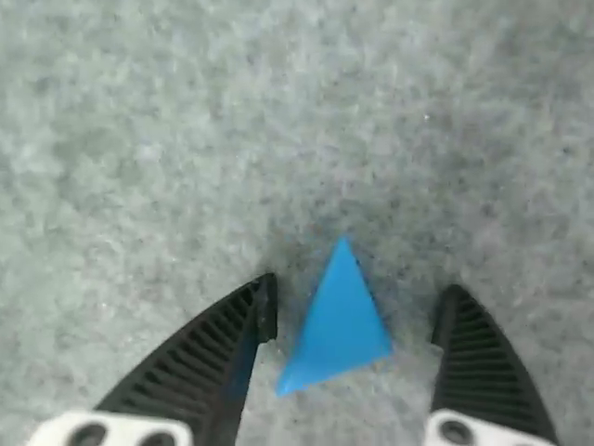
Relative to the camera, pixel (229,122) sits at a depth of 130 millimetres.
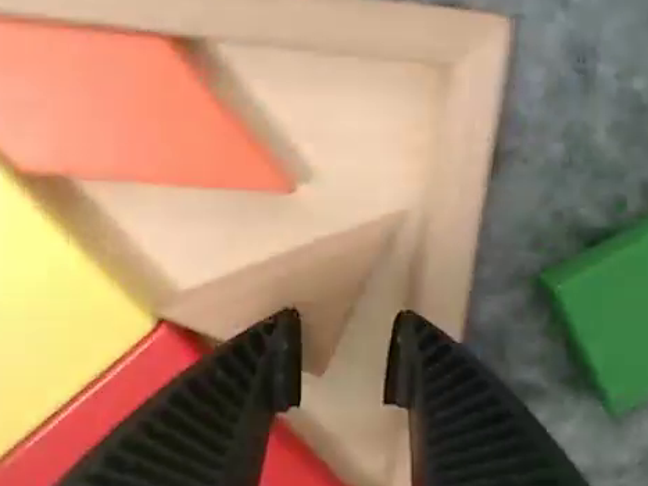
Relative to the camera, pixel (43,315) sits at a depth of 133 millimetres.
